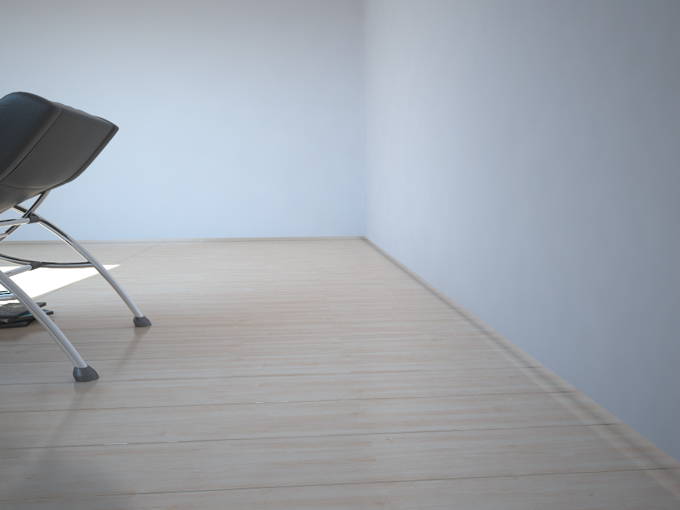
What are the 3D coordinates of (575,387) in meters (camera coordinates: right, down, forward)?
(0.70, 0.40, 1.76)

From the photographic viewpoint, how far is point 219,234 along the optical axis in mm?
6770

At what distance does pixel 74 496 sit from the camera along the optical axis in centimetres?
124

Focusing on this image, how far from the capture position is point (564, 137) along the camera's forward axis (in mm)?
1800

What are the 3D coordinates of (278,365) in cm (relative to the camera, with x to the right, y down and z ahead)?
(-22, 40, 213)

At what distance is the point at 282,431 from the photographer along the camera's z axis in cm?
156

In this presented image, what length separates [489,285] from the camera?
2509 millimetres

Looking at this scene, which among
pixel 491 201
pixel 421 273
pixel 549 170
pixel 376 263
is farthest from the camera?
pixel 376 263

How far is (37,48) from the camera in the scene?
20.9ft

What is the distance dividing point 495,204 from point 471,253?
0.38 meters

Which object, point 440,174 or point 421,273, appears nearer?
point 440,174

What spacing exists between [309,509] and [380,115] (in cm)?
469

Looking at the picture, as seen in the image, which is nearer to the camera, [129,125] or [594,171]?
[594,171]

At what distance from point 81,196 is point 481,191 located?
5337 millimetres

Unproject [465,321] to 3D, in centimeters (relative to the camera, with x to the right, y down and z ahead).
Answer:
(59, 31, 278)

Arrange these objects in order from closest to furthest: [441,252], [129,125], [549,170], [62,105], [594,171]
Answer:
[594,171] → [549,170] → [62,105] → [441,252] → [129,125]

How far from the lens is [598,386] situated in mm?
1624

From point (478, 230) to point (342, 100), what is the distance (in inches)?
174

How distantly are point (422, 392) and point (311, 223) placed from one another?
5.09m

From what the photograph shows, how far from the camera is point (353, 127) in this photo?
6.75 metres

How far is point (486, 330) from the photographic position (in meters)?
2.56

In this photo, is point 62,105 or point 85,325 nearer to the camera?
point 62,105

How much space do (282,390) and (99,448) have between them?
58cm
